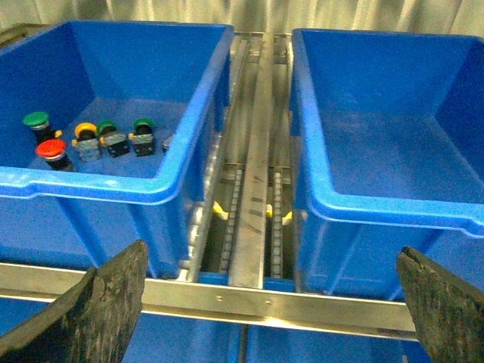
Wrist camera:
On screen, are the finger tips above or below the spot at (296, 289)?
In the shot, the finger tips are above the spot at (296, 289).
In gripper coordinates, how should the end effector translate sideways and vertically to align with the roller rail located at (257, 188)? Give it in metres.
It's 0.015m right and 0.172m down in the gripper's frame.
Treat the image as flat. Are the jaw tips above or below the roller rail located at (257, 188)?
In the image, the jaw tips are below the roller rail located at (257, 188).
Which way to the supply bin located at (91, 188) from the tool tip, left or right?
Easy: left.
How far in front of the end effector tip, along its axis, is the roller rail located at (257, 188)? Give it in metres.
Approximately 0.334m.
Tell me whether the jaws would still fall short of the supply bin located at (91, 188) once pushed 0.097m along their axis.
yes
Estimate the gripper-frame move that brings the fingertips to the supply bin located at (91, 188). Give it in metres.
The fingertips will meet the supply bin located at (91, 188) after a gripper-frame move of 0.132m left, 0.055m down and 0.135m forward.
